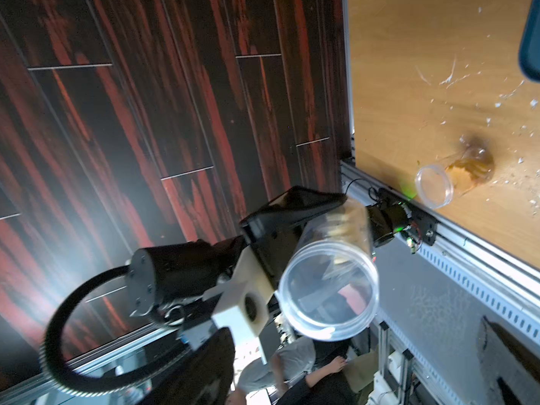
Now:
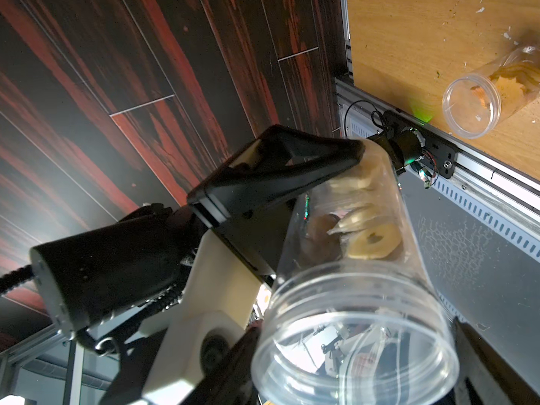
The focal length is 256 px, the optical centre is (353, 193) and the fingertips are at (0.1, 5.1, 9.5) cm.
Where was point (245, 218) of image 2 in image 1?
[272, 238]
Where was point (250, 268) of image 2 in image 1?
[268, 277]
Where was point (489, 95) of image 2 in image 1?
[445, 177]
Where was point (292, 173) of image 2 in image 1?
[305, 208]
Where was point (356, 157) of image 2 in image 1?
[342, 201]
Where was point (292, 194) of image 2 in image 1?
[303, 220]
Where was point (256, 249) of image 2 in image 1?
[276, 260]
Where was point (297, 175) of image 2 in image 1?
[308, 209]
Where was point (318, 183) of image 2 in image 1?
[319, 214]
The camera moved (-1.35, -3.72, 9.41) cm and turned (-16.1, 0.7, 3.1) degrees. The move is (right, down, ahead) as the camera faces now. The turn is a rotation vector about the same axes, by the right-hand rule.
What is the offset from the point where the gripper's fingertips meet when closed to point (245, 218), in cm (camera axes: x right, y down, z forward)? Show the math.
In image 1: (272, 238)
Lens distortion: small
Corrected for the turn = (272, 238) rotated by (16.1, -0.7, -3.1) degrees = (270, 170)
Disparity in y = 170 - 218 = -48 px
Pixels from centre = 170 - 193 = -23 px
Depth = (focal length × move down - pixels from centre × move ahead) / disparity = (256 × (-3.72) - (-23) × 9.41) / (-48) = (-952.32 - (-216.43)) / (-48) = -735.89 / (-48) = 15.3 cm
Right of the camera = (x - centre x) × depth / focal length = (245 - 353) × 15.3 / 256 = -6.5 cm
Down from the camera = (y - centre y) × depth / focal length = (218 - 193) × 15.3 / 256 = 1.5 cm
From the fingertips = (right, down, depth) - fingertips = (-6.5, 1.5, 15.3) - (0.1, 5.1, 9.5) = (-6.6, -3.6, 5.8) cm
Between the fingers? no
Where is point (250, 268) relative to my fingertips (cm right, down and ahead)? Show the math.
In image 1: (268, 277)
Lens distortion: small
Corrected for the turn = (268, 277) rotated by (16.1, -0.7, -3.1) degrees = (272, 207)
Disparity in y = 207 - 268 = -61 px
Pixels from centre = 207 - 193 = 14 px
Depth = (focal length × move down - pixels from centre × move ahead) / disparity = (256 × (-3.72) - 14 × 9.41) / (-61) = (-952.32 - 131.74) / (-61) = -1084.06 / (-61) = 17.8 cm
Right of the camera ≈ -7.2 cm
Down from the camera ≈ 4.8 cm
From the fingertips = (right, down, depth) - fingertips = (-7.2, 4.8, 17.8) - (0.1, 5.1, 9.5) = (-7.3, -0.3, 8.3) cm
Between the fingers? no
